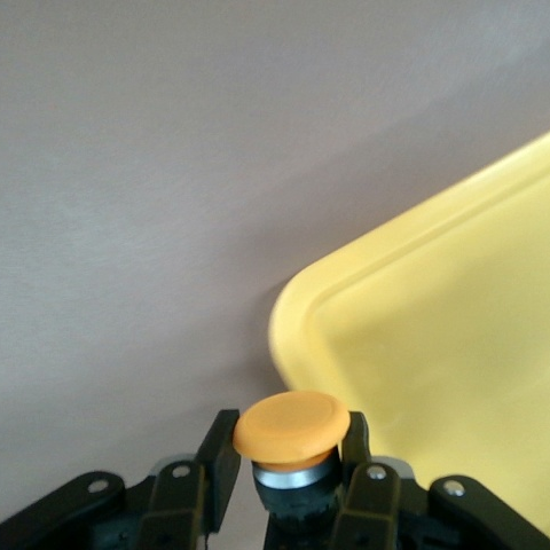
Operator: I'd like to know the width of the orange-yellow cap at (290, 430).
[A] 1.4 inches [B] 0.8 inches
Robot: A
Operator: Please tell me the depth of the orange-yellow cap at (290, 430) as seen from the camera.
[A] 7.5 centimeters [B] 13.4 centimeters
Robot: B
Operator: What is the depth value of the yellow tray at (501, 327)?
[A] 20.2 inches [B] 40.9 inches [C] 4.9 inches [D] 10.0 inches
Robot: D
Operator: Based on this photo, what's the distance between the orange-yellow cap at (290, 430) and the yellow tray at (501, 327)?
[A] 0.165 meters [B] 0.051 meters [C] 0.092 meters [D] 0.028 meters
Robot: A
